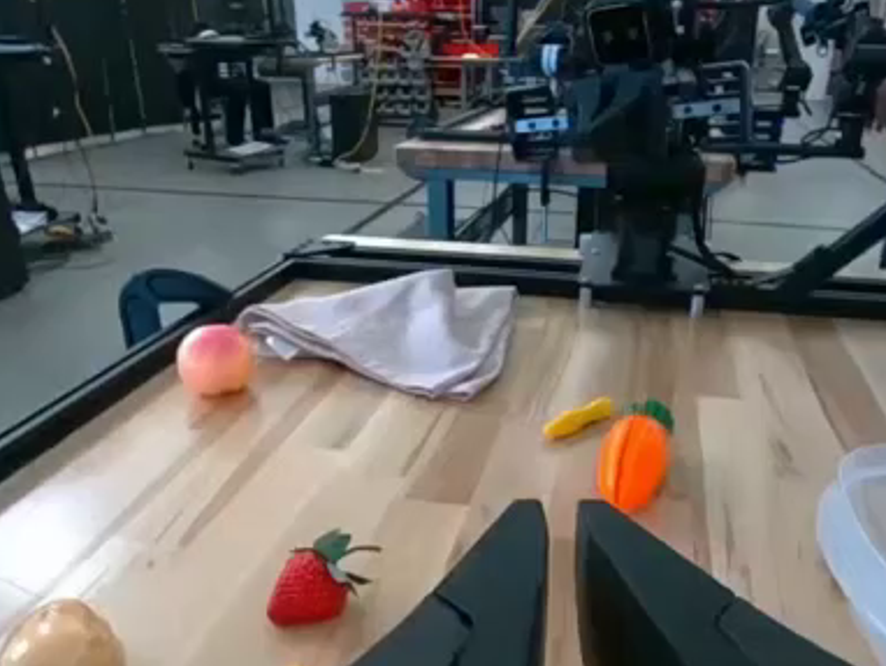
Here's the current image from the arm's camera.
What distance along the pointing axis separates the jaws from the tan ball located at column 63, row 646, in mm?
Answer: Something like 129 millimetres.
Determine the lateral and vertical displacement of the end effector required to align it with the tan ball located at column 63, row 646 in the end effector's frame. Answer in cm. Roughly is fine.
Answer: Go 17 centimetres left and 12 centimetres down.
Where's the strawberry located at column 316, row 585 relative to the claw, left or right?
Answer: Should be left.
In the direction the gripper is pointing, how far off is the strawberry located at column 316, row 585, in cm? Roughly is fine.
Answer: 19 centimetres or so.
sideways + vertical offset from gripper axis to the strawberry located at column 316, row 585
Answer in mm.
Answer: Shift 93 millimetres left and 130 millimetres down.
